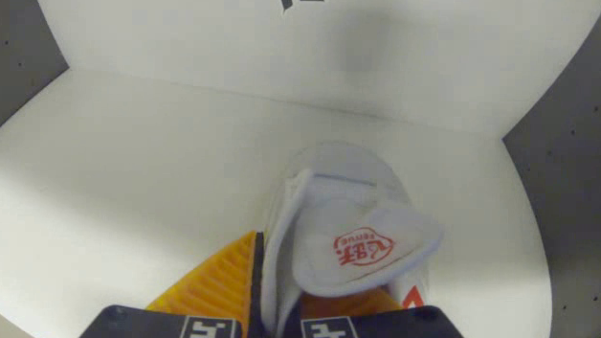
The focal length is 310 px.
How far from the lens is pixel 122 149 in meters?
0.212

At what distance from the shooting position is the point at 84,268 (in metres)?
0.145

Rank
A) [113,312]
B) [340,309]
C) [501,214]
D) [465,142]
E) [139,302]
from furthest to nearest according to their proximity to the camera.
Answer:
[465,142] → [501,214] → [139,302] → [340,309] → [113,312]

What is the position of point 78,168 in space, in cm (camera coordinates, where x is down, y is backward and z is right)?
(0.7, -19.3, -17.0)

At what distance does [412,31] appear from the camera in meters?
0.180

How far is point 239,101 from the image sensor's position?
0.264 metres

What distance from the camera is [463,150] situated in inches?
10.18

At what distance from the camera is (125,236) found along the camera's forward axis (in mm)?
167

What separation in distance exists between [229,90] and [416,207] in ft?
0.647

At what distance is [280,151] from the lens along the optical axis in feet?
0.772

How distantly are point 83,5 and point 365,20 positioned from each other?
237 mm

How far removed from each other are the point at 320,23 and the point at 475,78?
135 millimetres

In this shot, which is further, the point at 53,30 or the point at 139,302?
the point at 53,30

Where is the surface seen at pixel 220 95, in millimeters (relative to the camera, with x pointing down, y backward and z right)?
(-75, -266, -73)

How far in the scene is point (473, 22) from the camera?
0.533 ft

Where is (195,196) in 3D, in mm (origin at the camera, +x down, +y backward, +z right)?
(23, -198, -70)

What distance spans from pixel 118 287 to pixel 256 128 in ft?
0.568

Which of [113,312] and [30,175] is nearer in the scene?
[113,312]

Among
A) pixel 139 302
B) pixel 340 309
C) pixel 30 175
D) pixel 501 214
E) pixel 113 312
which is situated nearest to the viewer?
pixel 113 312

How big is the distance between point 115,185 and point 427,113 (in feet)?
0.869

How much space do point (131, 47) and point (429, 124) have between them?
0.952 feet

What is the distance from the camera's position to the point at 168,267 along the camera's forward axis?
16.1 centimetres

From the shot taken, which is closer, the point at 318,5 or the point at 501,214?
the point at 318,5
